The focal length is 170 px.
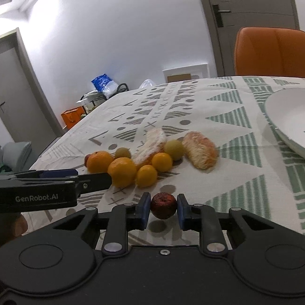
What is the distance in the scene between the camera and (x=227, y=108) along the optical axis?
293 mm

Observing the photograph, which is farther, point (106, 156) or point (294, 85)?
point (294, 85)

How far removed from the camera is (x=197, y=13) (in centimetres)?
114.3

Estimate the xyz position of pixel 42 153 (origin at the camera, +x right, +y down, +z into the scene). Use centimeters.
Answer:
(-173.2, 0.6, 234.1)

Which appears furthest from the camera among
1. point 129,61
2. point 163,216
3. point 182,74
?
point 129,61

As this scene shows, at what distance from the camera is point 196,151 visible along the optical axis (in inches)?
8.37

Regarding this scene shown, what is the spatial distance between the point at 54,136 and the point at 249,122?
9.600ft

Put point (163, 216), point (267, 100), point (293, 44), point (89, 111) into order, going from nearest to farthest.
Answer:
point (163, 216) < point (267, 100) < point (293, 44) < point (89, 111)

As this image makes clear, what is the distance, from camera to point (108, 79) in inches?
73.34

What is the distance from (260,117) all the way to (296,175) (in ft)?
0.43

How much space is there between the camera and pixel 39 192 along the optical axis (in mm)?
102

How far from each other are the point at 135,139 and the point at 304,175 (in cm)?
26.2

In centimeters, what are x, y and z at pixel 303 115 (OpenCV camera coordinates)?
(24.3, -6.2, 20.1)

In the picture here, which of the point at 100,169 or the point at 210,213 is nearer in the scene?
the point at 210,213

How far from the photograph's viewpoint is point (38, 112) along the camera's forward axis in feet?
7.38

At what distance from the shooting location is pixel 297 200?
0.402ft

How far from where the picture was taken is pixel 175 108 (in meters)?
0.34

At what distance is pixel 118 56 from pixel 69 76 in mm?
839

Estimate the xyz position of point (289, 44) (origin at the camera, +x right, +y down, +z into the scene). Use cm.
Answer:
(56.0, -46.2, 45.3)

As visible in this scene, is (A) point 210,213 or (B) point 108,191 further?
(B) point 108,191

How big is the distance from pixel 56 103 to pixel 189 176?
2853 millimetres

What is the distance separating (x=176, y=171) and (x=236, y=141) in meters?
0.09

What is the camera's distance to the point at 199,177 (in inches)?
7.58
